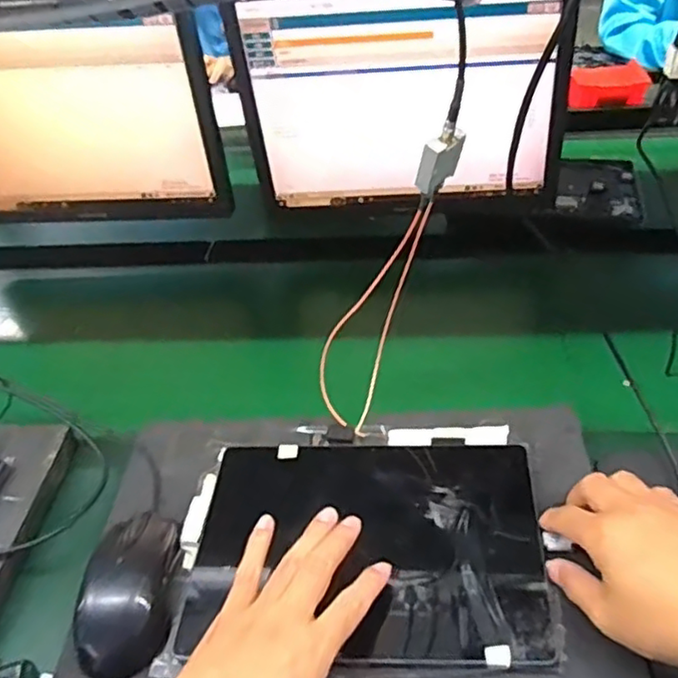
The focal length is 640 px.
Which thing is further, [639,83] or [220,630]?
[639,83]

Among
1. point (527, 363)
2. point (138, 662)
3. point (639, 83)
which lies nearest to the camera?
point (138, 662)

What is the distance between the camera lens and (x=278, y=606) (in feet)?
1.341

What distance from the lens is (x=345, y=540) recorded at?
448mm

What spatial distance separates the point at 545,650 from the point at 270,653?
17.8 cm

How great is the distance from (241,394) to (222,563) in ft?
0.834

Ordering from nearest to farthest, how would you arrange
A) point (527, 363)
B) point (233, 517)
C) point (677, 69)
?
point (677, 69) < point (233, 517) < point (527, 363)

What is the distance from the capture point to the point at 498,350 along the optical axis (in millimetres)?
676

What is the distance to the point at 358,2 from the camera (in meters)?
0.638

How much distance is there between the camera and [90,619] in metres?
0.459

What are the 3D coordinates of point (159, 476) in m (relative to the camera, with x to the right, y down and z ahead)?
(-0.147, 0.113, 0.555)

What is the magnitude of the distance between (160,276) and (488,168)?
1.493 feet

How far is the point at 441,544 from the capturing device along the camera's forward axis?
1.557 ft

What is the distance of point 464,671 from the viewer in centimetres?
42.0

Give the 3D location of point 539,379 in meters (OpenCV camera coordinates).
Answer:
(0.202, 0.040, 0.636)

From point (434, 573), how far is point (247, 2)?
0.560 meters

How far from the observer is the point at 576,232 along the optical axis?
2.693ft

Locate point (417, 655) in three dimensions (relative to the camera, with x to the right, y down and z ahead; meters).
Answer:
(0.052, 0.206, 0.433)

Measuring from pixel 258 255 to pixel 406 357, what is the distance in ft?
0.944

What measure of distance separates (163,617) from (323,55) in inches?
21.74

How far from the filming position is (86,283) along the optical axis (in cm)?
88.6

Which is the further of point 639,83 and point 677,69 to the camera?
point 639,83
